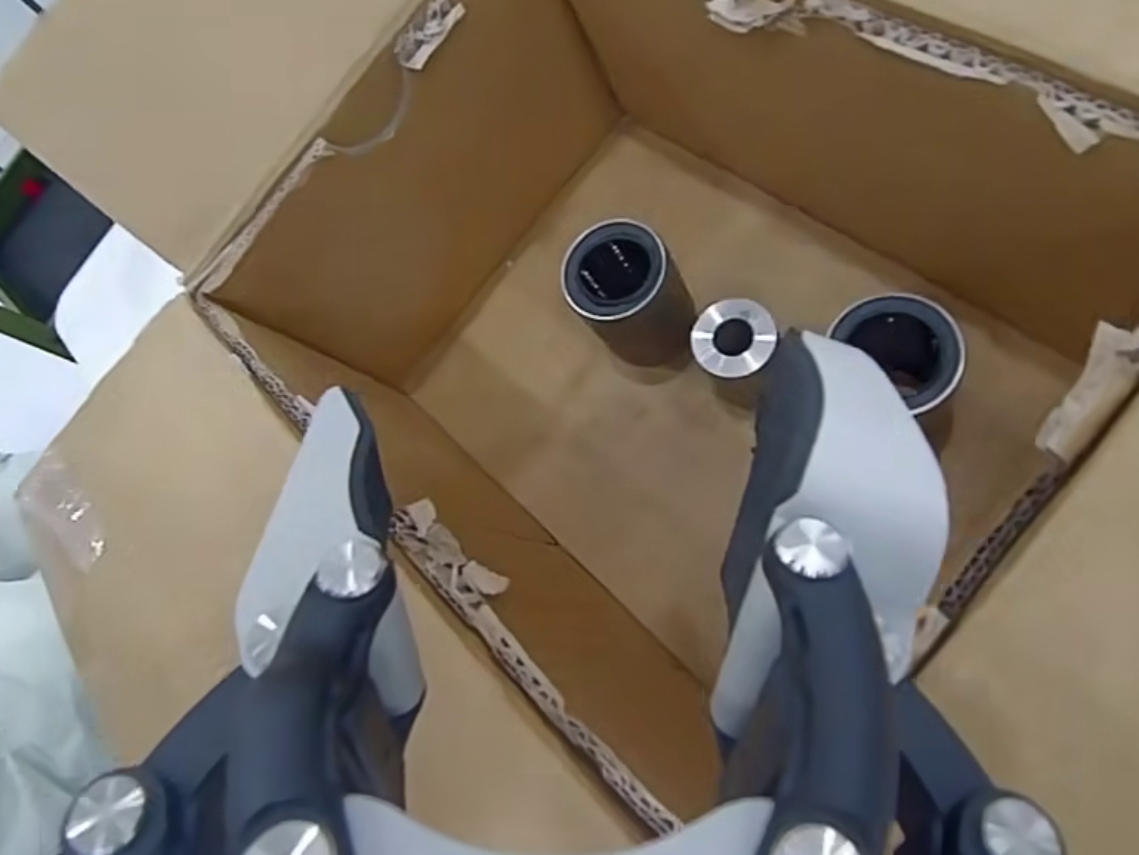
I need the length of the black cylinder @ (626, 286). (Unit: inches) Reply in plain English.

Roughly 3.0 in.

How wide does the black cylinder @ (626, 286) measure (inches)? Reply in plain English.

Close to 1.8 in.

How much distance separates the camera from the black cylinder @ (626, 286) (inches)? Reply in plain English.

13.4 in from the camera.

